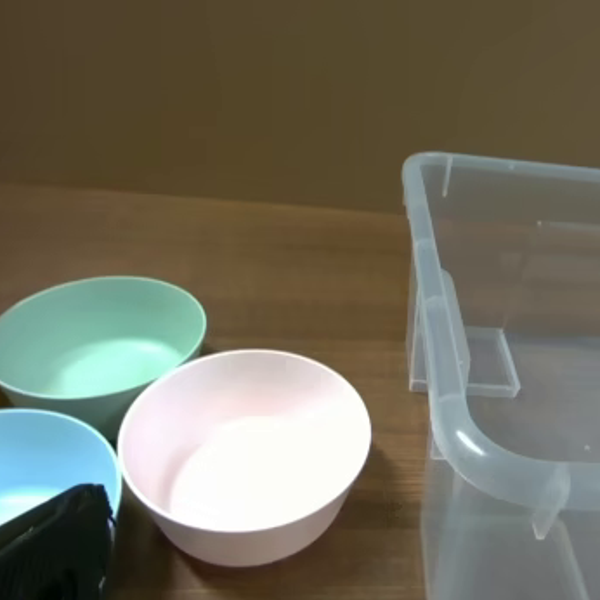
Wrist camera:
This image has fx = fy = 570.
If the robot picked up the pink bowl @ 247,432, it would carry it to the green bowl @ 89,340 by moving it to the left in the frame.
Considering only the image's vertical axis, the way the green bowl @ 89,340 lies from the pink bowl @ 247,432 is up.
